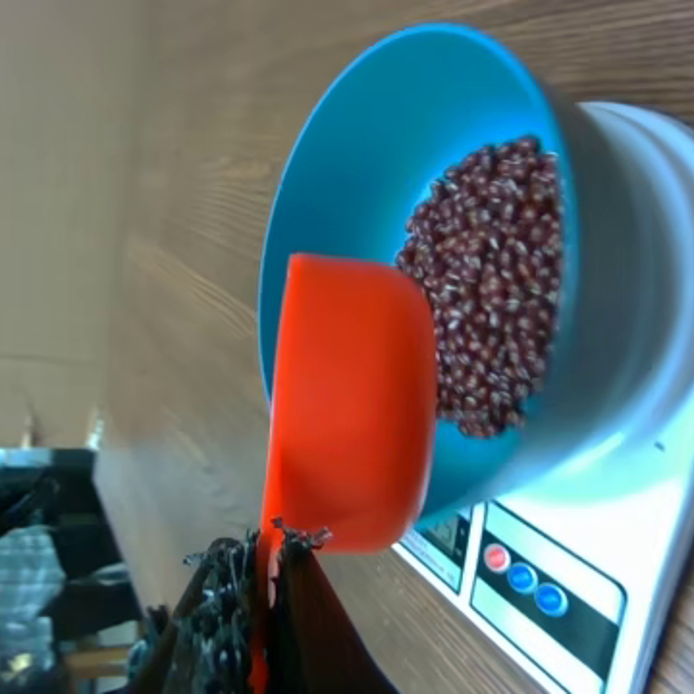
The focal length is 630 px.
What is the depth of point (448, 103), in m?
0.231
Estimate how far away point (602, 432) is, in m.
0.195
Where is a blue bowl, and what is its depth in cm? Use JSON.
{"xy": [438, 95], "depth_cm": 22.9}
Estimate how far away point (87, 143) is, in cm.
90.4
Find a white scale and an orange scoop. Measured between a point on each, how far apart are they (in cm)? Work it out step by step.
White scale: at (561, 581), depth: about 23.3 cm
Orange scoop: at (351, 432), depth: about 11.2 cm
Gap in the image plane: about 11.9 cm
Depth gap = 23.3 - 11.2 = 12.1 cm
Distance = sqrt(gap in the image plane^2 + depth gap^2) = sqrt(11.9^2 + 12.1^2) = 17.0 cm
